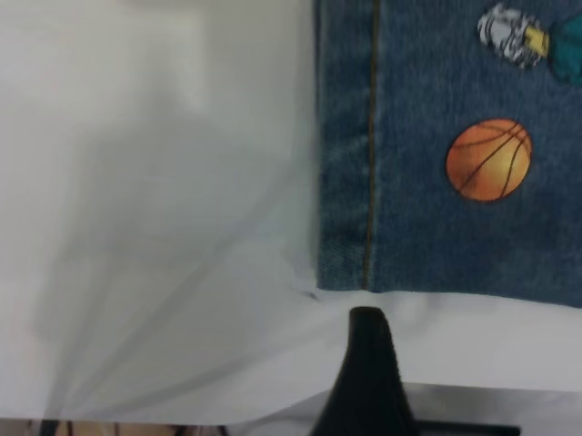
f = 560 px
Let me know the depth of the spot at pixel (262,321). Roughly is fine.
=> Maybe 8in.
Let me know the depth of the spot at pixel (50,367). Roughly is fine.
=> Maybe 8in.
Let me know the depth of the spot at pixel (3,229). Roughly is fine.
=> Maybe 7in.
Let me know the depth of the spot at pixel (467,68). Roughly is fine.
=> Maybe 7in.
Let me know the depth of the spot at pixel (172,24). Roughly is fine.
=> Maybe 6in.
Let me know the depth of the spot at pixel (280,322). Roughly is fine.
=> Maybe 8in.
